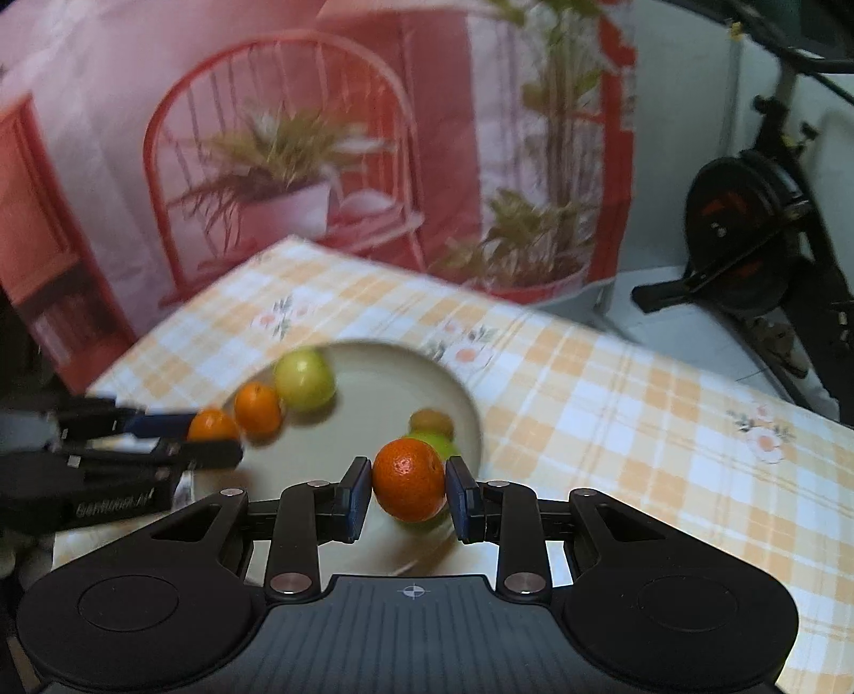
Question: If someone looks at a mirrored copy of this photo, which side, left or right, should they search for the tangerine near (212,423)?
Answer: right

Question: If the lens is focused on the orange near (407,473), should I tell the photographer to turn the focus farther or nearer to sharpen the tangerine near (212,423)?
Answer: farther

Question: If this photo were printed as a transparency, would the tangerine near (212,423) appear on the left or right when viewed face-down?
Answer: right

